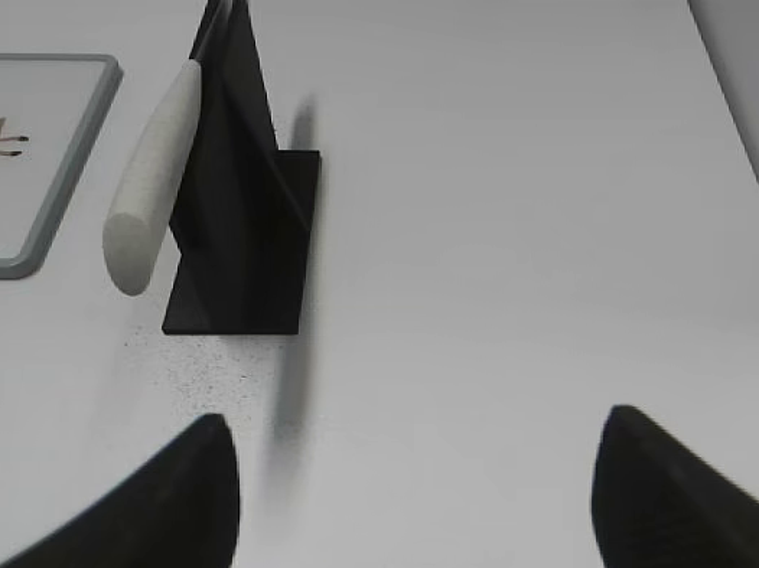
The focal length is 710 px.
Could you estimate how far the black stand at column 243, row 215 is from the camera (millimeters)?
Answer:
approximately 408 mm
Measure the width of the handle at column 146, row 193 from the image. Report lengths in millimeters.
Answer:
approximately 22 mm
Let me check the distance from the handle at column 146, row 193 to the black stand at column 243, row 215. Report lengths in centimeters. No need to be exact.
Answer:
approximately 13 cm
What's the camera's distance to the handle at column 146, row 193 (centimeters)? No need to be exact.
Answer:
approximately 28 cm
